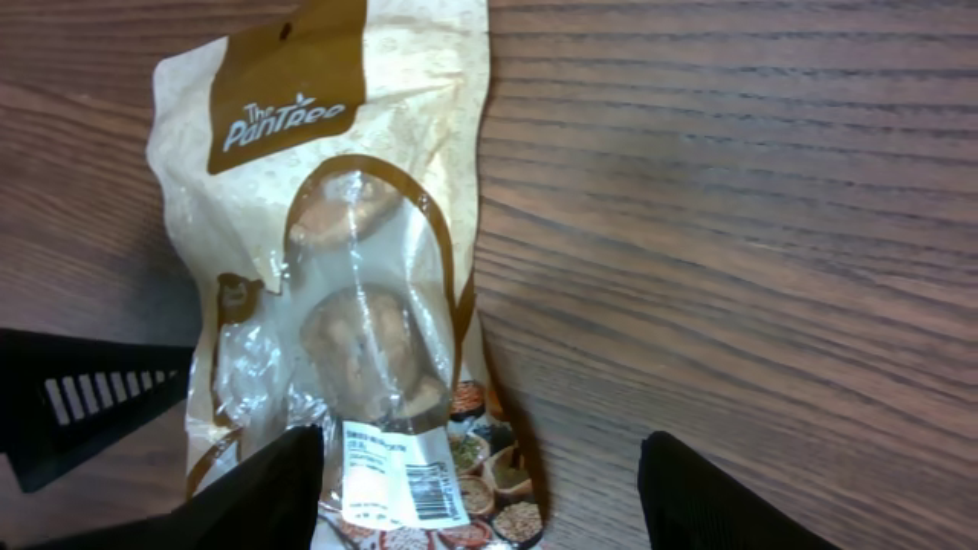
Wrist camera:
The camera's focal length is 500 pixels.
1. Seen from my wrist camera, is the packet above or below my line, and how far? Roughly is fine. Say it as you would aloud.
up thirty-seven millimetres
2. Tell me how much farther the gripper must advance to line up with the label near x=402, y=494. Roughly is fine. Say it as you would aloud.
fifty-nine millimetres
3. Calculate the gripper-frame translation, excluding approach, that aligns the gripper with the label near x=402, y=494. Roughly is fine. Say it as you would aloud.
left thirty millimetres / down seventy-eight millimetres
4. To grab the packet, do I steer left or right?
left
